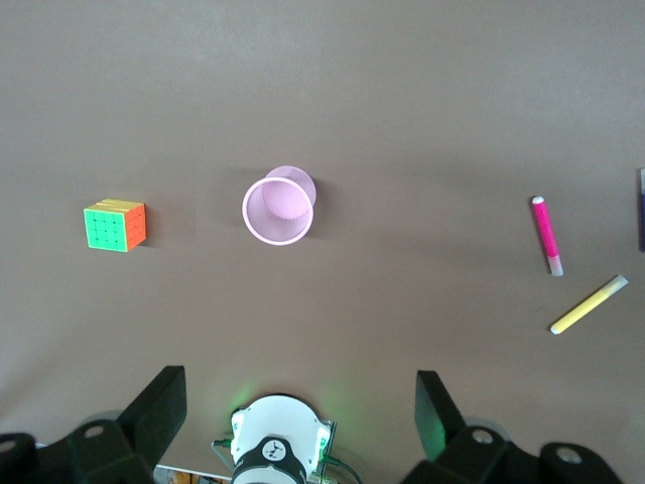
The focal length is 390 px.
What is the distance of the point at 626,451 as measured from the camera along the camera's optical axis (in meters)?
0.718

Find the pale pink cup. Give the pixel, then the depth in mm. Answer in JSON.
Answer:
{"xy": [278, 206], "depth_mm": 586}

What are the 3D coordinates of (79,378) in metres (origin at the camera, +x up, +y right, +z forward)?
(-0.258, -0.480, 0.755)

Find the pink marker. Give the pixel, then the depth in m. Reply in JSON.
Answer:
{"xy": [546, 233], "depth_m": 0.571}

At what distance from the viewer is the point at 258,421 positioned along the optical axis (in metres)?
0.704

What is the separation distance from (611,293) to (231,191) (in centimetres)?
60.6

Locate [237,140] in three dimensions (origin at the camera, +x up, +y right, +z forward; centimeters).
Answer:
(15.3, -12.7, 56.6)

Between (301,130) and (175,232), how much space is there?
26.1 cm

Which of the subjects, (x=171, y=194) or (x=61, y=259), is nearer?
(x=171, y=194)

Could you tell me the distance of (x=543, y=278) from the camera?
608 millimetres

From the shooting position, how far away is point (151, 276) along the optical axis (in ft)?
2.168

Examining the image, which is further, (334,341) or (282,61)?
(334,341)

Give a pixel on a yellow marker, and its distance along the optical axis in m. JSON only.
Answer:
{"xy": [590, 304], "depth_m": 0.609}

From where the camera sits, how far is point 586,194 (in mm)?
556

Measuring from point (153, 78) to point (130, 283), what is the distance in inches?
13.35

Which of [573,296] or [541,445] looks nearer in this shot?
[573,296]

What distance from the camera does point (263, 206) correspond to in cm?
57.3

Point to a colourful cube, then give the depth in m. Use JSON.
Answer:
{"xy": [115, 225], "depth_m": 0.564}

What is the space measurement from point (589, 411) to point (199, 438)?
29.11 inches

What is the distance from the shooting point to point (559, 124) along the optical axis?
1.722 feet

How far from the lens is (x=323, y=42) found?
0.511 metres
